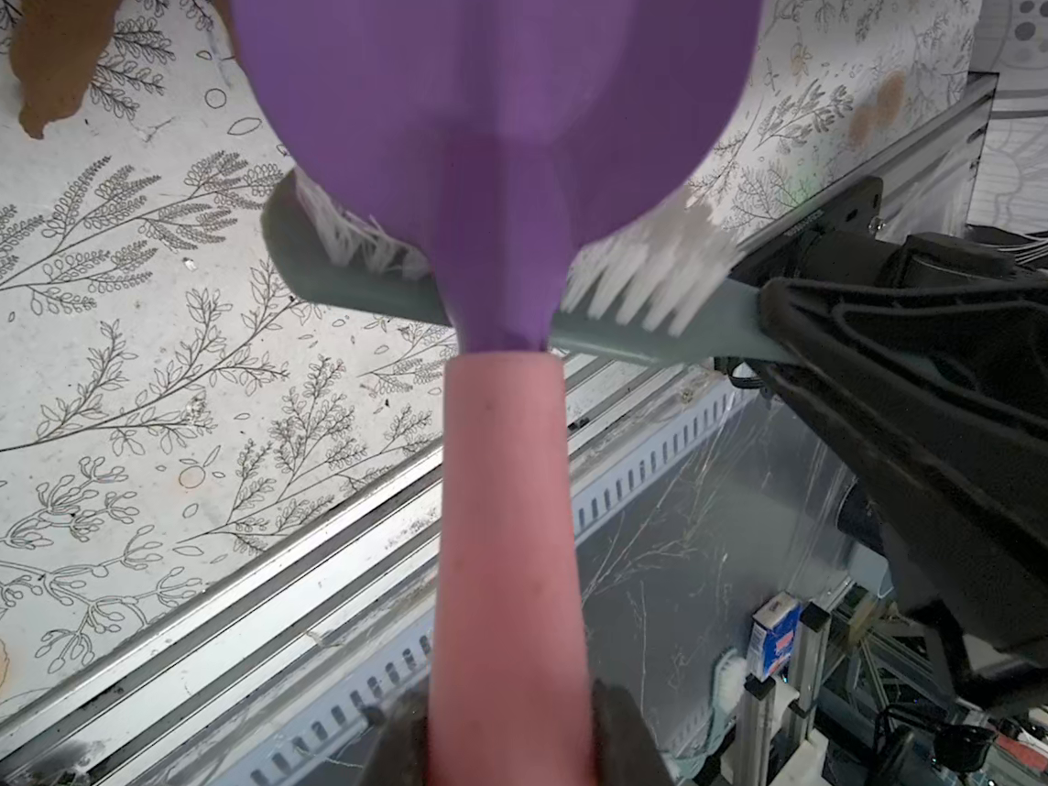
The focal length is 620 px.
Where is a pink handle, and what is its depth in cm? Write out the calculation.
Location: (508, 706)
Endpoints: (435, 628), (583, 632)
Apparent size = √((583 - 435)² + (632 - 628)²) = 148 px
Real size ≈ 1.9 cm
Depth = focal length × real size / apparent size = 620 × 1.9 / 148 = 8.0 cm
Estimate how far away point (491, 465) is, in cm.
7.9
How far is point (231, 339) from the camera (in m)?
0.229
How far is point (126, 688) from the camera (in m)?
0.250
